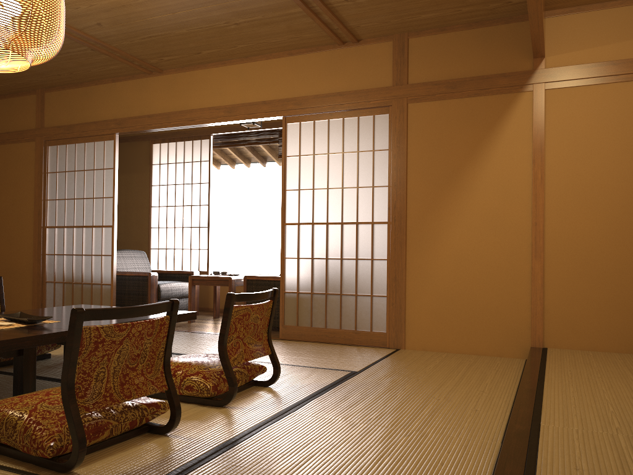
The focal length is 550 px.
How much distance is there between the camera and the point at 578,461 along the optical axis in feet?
5.65

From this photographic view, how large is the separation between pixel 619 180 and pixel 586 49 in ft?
3.10

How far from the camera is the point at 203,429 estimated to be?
2.28 meters

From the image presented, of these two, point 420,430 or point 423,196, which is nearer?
point 420,430

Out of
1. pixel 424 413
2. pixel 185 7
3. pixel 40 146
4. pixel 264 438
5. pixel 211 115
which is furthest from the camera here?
pixel 40 146

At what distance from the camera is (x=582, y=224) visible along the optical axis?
3.82 m

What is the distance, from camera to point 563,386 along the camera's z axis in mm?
2730

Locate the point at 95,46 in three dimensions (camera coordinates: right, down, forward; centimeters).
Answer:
(-189, -173, 469)

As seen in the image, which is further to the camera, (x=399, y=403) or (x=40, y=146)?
(x=40, y=146)

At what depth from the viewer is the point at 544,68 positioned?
3.92m

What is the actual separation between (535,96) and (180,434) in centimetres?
331

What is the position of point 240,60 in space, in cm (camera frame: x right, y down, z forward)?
(-68, -170, 495)

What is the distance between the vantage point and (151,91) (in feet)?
17.6

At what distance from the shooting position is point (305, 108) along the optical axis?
15.4 feet

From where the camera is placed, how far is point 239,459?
195 cm

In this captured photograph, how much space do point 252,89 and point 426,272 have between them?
224cm

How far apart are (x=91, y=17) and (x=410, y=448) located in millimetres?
3831

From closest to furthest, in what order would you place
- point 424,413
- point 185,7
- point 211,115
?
point 424,413, point 185,7, point 211,115

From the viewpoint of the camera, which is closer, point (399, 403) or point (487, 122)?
point (399, 403)

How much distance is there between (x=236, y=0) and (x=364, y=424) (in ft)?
9.81

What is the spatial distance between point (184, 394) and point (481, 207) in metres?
2.57

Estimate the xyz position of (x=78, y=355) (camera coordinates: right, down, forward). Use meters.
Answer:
(-0.79, 0.36, 1.83)

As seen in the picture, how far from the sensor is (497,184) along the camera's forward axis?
4052 millimetres
